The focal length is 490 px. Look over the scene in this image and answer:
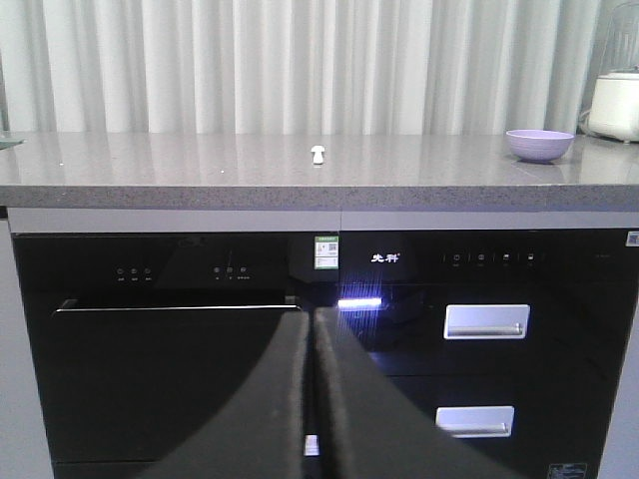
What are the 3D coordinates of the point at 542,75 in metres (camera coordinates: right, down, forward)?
(0.688, -0.421, 1.448)

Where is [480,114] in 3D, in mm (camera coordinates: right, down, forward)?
(526, -319, 1499)

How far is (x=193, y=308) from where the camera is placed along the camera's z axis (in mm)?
921

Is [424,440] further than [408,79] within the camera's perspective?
No

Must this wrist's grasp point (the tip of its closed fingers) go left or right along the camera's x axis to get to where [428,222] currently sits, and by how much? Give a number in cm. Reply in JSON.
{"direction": "right", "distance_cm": 22.4}

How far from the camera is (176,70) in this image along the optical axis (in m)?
1.468

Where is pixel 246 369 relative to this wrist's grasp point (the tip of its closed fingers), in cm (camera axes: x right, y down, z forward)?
(-11.9, 26.6, 85.7)

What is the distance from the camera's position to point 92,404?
98.4 cm

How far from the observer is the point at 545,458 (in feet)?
3.568

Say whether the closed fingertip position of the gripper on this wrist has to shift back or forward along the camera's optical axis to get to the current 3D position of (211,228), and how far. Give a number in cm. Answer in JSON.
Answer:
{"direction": "forward", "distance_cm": 77.5}

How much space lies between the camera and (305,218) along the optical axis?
2.940 feet

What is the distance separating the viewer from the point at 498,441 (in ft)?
3.507

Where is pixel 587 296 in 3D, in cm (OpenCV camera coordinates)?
(54.5, 14.9, 96.5)

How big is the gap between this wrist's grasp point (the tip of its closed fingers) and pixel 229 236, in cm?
79.5

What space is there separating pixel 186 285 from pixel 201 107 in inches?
27.50

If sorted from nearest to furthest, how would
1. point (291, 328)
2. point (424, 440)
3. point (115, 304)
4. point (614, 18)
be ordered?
point (424, 440) < point (291, 328) < point (115, 304) < point (614, 18)

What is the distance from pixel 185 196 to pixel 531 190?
0.611m

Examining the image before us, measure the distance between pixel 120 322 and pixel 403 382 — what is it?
570mm

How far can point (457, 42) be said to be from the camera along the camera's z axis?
141.3 cm

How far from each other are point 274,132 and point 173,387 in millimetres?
816

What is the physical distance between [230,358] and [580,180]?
0.742m

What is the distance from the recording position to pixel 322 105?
1468 millimetres

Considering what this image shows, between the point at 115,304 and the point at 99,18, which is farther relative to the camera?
the point at 99,18

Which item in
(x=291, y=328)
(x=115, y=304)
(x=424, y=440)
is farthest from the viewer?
(x=115, y=304)

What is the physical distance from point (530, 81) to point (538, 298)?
2.592 feet

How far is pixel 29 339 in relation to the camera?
935mm

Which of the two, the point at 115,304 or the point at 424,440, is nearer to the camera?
the point at 424,440
